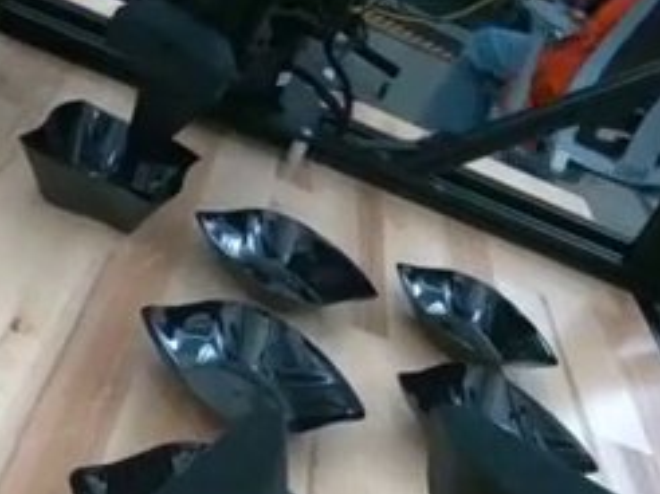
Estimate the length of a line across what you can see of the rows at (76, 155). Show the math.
Real span ≈ 8.7 cm
Endpoints: (25, 132), (169, 197)
Span in the image = √((169 - 25)² + (197 - 132)²) = 158 px
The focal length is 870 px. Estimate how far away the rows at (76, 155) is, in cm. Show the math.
Depth = focal length × real span / span in the image = 870 × 8.7 / 158 = 47.9 cm
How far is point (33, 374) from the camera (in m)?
0.376
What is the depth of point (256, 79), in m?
0.656
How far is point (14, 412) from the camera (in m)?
0.354
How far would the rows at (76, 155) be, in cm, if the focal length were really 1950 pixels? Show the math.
Depth = focal length × real span / span in the image = 1950 × 8.7 / 158 = 107.4 cm
